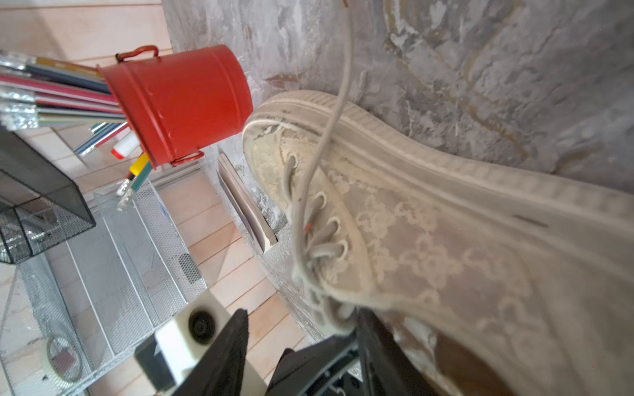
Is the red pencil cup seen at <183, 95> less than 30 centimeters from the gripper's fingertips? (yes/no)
yes
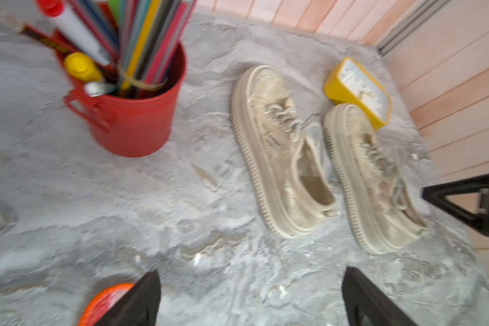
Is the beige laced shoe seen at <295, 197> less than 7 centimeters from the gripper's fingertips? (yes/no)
no
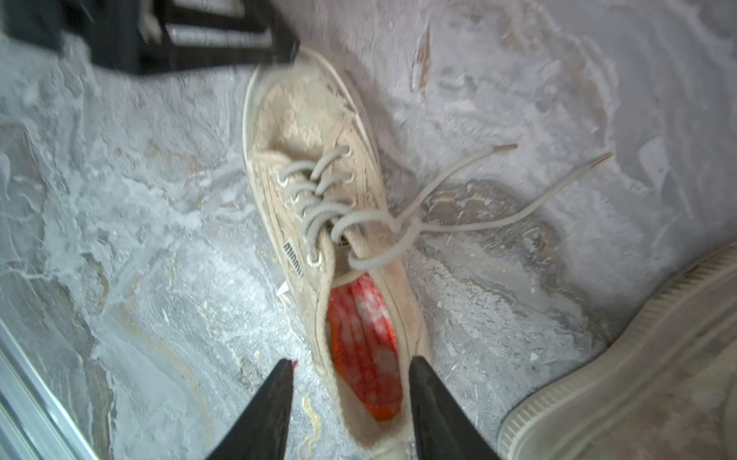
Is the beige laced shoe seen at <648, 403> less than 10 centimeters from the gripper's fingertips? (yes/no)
no
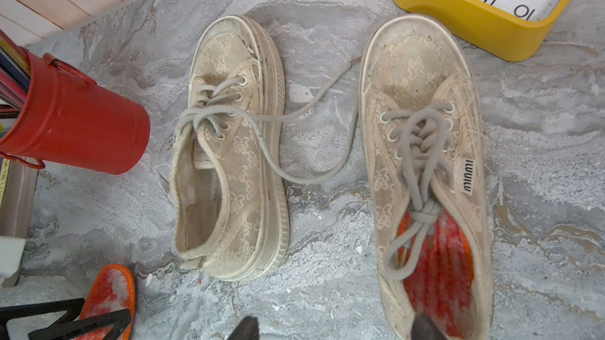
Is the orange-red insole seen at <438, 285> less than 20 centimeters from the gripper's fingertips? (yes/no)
yes
